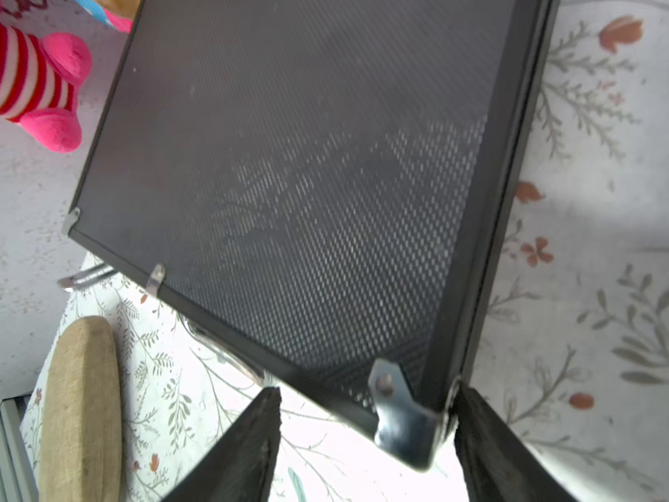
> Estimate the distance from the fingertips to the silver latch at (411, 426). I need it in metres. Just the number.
0.015
